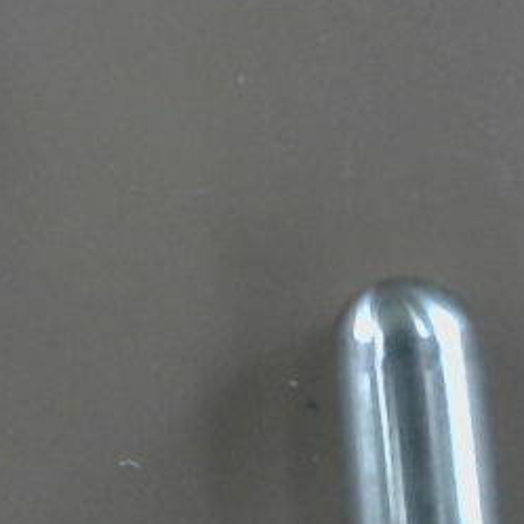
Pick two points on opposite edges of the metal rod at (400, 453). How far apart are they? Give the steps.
Real size ≈ 2.4 cm
Edge pixels: (346, 458), (489, 445)
Size in pixels = √((489 - 346)² + (458 - 445)²) = 144 px
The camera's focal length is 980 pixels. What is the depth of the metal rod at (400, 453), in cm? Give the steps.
Distance from the camera = focal length × real size / size in pixels = 980 × 2.4 / 144 = 16.3 cm
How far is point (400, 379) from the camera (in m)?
0.159
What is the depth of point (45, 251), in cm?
17.5
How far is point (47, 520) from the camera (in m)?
0.170
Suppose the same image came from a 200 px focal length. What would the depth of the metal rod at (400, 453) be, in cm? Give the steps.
Distance from the camera = focal length × real size / size in pixels = 200 × 2.4 / 144 = 3.3 cm
